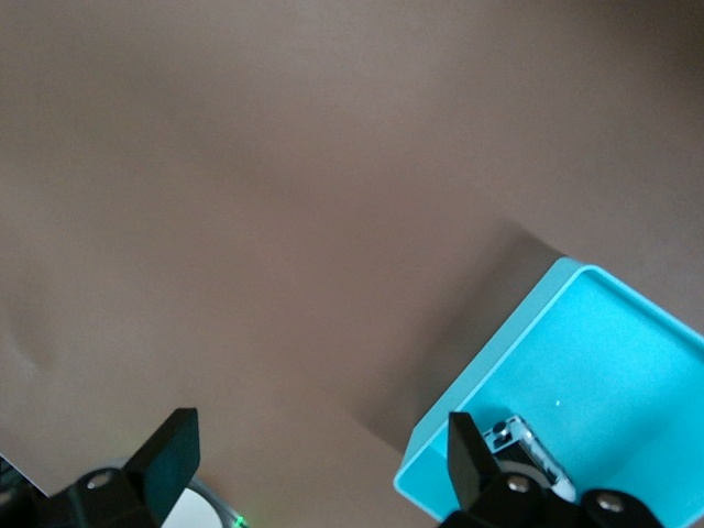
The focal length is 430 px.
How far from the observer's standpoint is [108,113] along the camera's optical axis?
55.4cm

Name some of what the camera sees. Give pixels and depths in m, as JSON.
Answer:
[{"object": "toy", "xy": [530, 447], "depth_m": 0.480}]

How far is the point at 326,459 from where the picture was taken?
59.7 cm

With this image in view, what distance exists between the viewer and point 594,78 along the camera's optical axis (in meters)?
0.436

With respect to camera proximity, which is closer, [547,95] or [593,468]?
[547,95]

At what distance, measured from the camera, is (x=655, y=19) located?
416 millimetres

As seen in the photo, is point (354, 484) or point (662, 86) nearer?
point (662, 86)

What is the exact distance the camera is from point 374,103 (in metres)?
0.486

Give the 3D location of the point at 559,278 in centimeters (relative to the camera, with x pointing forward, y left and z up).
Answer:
(42.8, -20.7, -1.3)

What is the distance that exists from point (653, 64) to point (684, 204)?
0.146 m

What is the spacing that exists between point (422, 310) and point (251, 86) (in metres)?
0.342

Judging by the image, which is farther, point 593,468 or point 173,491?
point 593,468

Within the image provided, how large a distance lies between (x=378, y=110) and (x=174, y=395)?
493 millimetres

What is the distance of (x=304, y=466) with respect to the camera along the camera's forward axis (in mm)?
606

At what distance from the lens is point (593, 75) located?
1.430ft

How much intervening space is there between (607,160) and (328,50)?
0.330 metres

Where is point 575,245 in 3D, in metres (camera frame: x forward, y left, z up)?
(0.474, -0.248, 0.022)

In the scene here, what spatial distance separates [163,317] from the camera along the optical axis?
60.2cm
